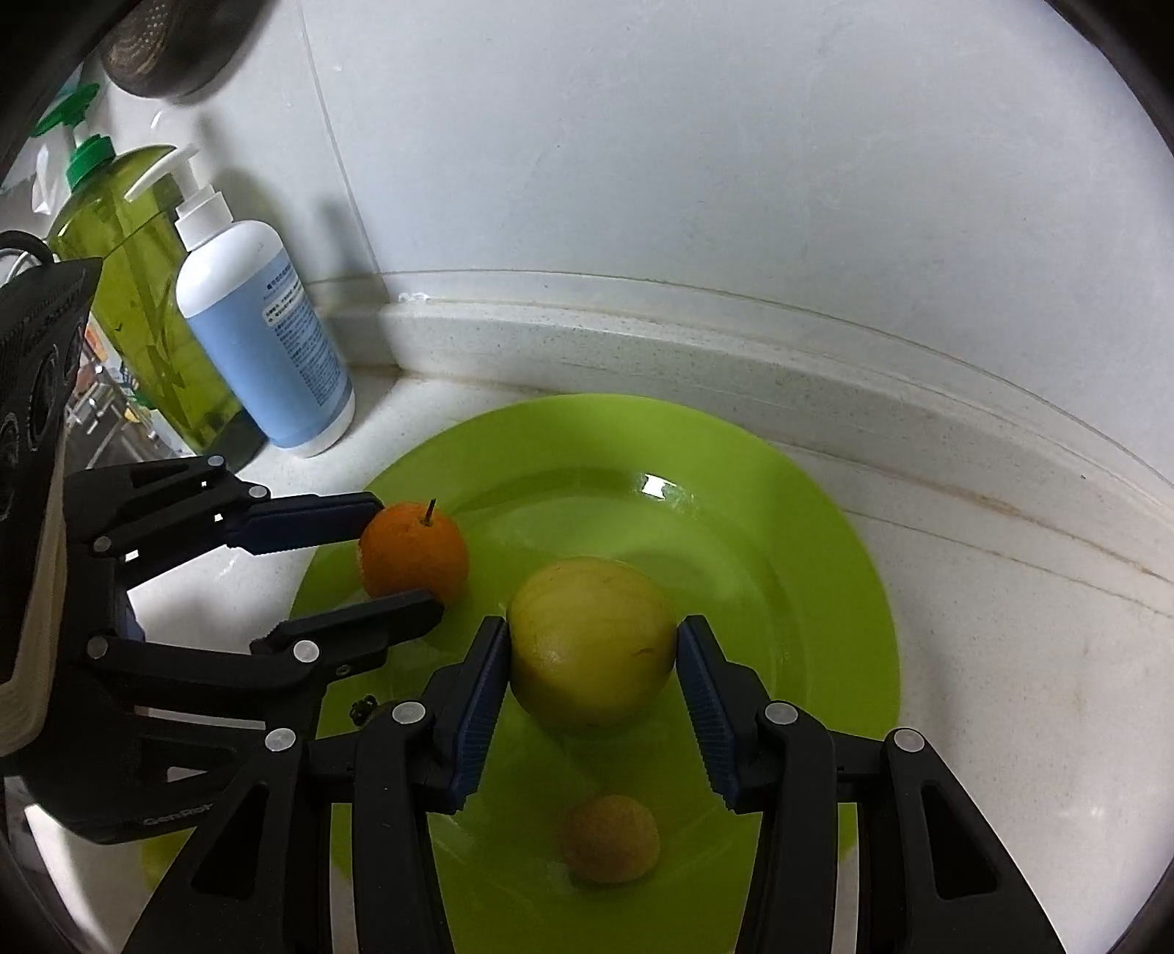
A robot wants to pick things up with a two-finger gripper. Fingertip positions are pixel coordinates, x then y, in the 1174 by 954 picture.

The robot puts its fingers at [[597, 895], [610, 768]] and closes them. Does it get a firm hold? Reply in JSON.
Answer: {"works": true}

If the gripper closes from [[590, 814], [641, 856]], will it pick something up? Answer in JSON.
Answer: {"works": false, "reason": "too_narrow"}

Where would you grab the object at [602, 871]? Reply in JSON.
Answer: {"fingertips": [[550, 782], [683, 884]]}

